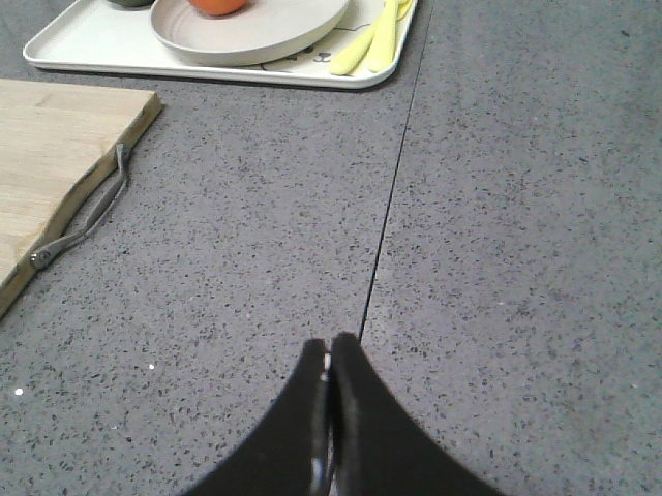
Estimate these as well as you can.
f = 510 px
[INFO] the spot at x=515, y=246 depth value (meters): 0.31
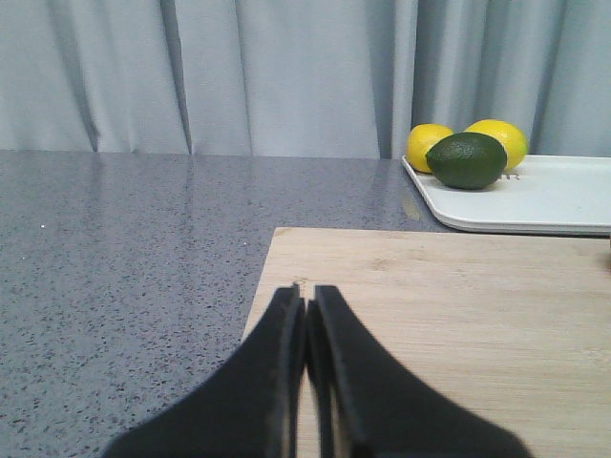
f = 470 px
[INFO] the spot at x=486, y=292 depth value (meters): 0.30
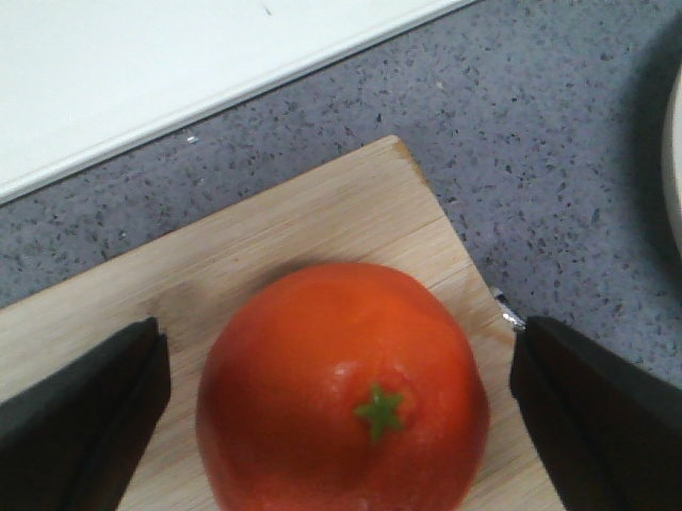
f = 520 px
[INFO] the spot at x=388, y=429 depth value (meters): 0.10
